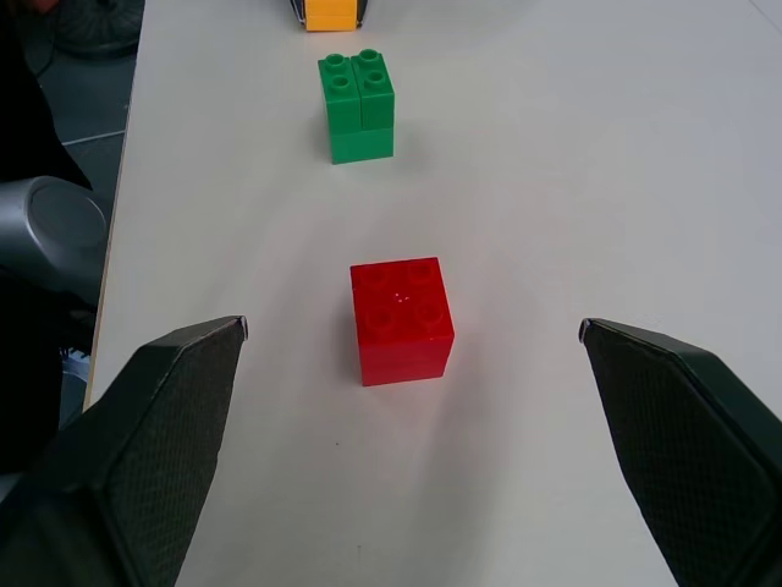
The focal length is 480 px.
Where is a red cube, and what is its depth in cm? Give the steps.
Pixel: (400, 302)
Endpoints: (397, 262), (410, 379)
Size in the image = √((410 - 397)² + (379 - 262)²) = 118 px
Physical size ≈ 4.2 cm
Distance from the camera = focal length × physical size / size in the image = 480 × 4.2 / 118 = 17.1 cm
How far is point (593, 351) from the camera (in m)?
0.097
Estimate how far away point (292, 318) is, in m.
0.197
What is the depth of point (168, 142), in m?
0.253
